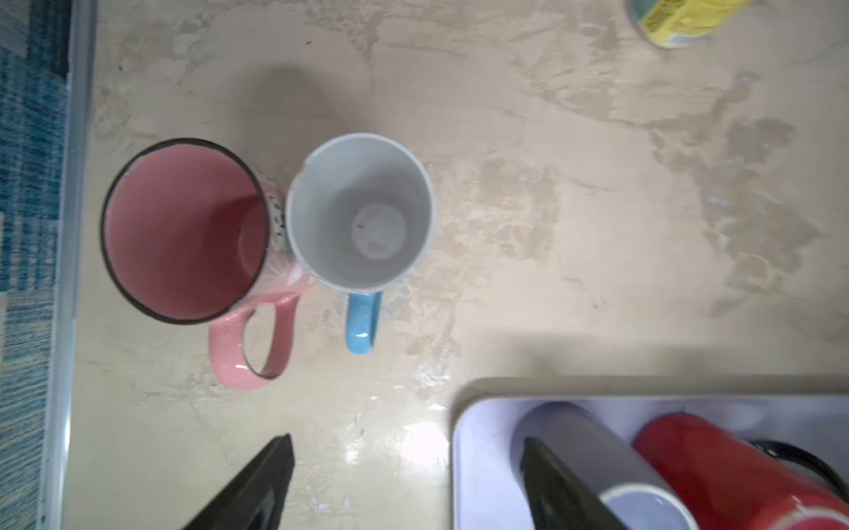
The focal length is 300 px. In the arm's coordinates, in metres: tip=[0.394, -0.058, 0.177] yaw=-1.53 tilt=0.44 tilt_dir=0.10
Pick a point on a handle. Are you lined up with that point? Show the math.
Handle: at (234, 372)
Where the gripper would land: (410, 312)
Gap right in the picture ≈ -0.091 m
Gap up in the picture ≈ -0.008 m
Picture right, in the arm's axes = (cos(yaw), sin(yaw)) = (cos(-1.53), sin(-1.53)) = (0.041, -0.999)
Picture up, in the arm's axes = (-sin(yaw), cos(yaw)) = (0.999, 0.041)
Move = gap right * picture right + gap up * picture up = -0.091 * (0.041, -0.999) + (-0.008) * (0.999, 0.041) = (-0.012, 0.091) m
New position = tip + move = (0.394, -0.058) + (-0.012, 0.091) = (0.382, 0.033) m
Distance to move = sqrt((-0.012)^2 + 0.091^2) = 0.092 m
Lined up (within 0.02 m)? 0.092 >= 0.02, so no
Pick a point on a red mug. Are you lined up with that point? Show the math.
Red mug: at (738, 490)
Where the gripper would land: (410, 312)
Gap right in the picture ≈ 0.203 m
Gap up in the picture ≈ -0.085 m
Picture right, in the arm's axes = (cos(yaw), sin(yaw)) = (cos(-1.53), sin(-1.53)) = (0.041, -0.999)
Picture up, in the arm's axes = (-sin(yaw), cos(yaw)) = (0.999, 0.041)
Move = gap right * picture right + gap up * picture up = 0.203 * (0.041, -0.999) + (-0.085) * (0.999, 0.041) = (-0.077, -0.206) m
New position = tip + move = (0.394, -0.058) + (-0.077, -0.206) = (0.317, -0.264) m
Distance to move = sqrt((-0.077)^2 + (-0.206)^2) = 0.220 m
Lined up (within 0.02 m)? 0.220 >= 0.02, so no
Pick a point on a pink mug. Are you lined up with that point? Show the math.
Pink mug: at (196, 184)
Where the gripper would land: (410, 312)
Gap right in the picture ≈ -0.127 m
Gap up in the picture ≈ 0.088 m
Picture right, in the arm's axes = (cos(yaw), sin(yaw)) = (cos(-1.53), sin(-1.53)) = (0.041, -0.999)
Picture up, in the arm's axes = (-sin(yaw), cos(yaw)) = (0.999, 0.041)
Move = gap right * picture right + gap up * picture up = -0.127 * (0.041, -0.999) + 0.088 * (0.999, 0.041) = (0.083, 0.130) m
New position = tip + move = (0.394, -0.058) + (0.083, 0.130) = (0.477, 0.072) m
Distance to move = sqrt(0.083^2 + 0.130^2) = 0.154 m
Lined up (within 0.02 m)? 0.154 >= 0.02, so no
